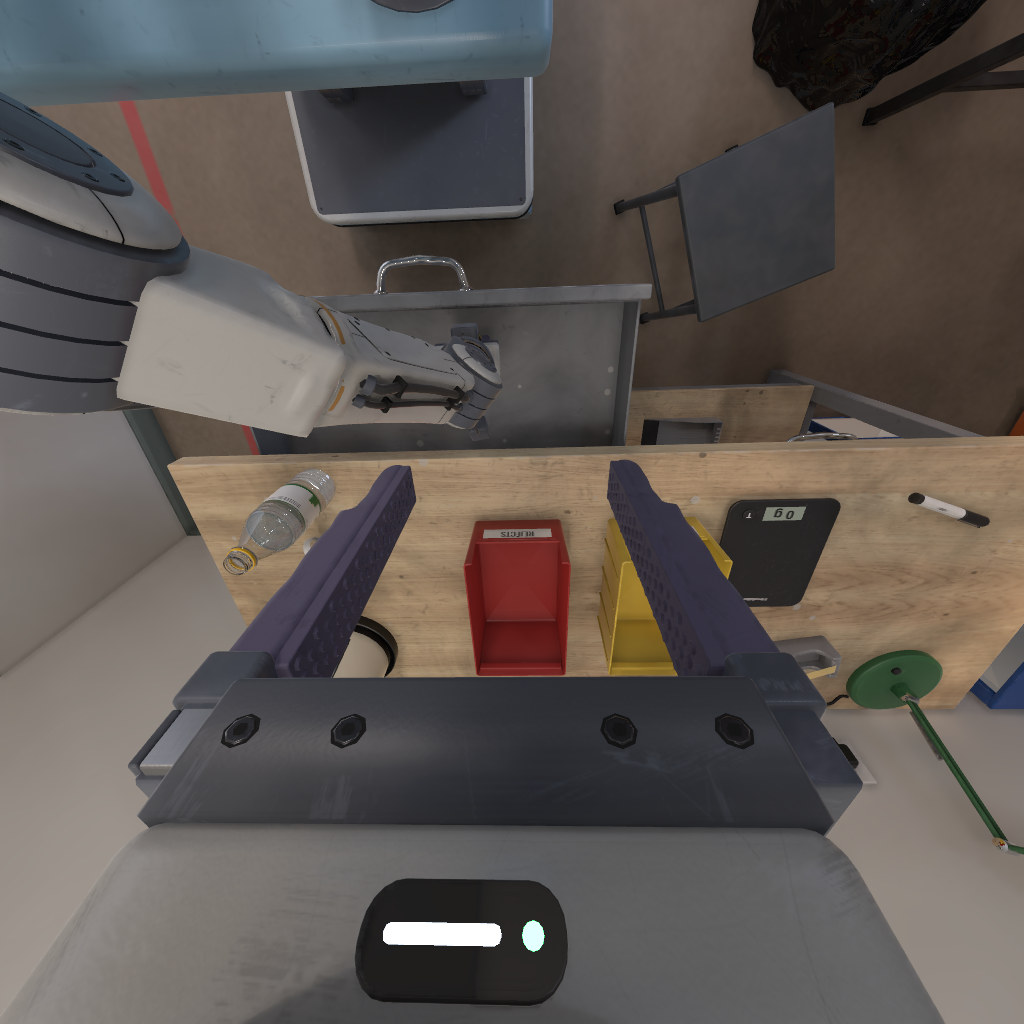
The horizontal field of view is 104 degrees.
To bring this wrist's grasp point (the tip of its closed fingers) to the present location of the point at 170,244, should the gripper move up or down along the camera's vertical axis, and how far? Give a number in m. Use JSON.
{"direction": "up", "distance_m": 0.089}

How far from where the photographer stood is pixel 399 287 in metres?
1.274

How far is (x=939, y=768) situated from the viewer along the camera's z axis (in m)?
0.785

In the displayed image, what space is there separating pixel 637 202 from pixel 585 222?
20.7 centimetres

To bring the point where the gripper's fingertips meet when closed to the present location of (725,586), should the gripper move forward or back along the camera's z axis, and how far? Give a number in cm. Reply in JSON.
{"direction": "back", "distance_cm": 7.5}

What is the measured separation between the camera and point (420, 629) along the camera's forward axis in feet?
2.614

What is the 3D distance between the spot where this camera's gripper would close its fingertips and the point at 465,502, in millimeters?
490

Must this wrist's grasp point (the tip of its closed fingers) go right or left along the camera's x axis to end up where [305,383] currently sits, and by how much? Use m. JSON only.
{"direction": "left", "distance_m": 0.105}

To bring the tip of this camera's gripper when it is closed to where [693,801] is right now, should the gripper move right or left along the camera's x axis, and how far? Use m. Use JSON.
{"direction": "right", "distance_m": 0.022}

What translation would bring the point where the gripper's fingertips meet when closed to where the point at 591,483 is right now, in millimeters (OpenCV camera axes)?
(126, -32, 462)

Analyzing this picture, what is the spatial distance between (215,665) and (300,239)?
1.542 metres

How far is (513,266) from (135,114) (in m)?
1.082

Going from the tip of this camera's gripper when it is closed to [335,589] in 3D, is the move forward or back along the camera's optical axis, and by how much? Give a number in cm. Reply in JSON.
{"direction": "back", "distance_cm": 6.9}

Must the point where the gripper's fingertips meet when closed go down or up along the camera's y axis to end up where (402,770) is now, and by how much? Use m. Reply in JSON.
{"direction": "down", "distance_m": 0.045}

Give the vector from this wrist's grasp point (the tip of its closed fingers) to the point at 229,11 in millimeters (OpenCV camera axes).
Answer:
(-177, -302, 85)

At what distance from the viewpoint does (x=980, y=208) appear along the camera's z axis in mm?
1143

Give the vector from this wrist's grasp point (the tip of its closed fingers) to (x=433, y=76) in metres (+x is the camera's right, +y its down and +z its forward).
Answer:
(-0.055, -0.299, 0.119)

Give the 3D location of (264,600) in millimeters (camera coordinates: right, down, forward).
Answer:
(-474, 170, 768)

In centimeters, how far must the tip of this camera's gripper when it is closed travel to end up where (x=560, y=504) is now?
48.8

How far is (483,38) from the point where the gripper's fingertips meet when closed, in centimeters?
30.4
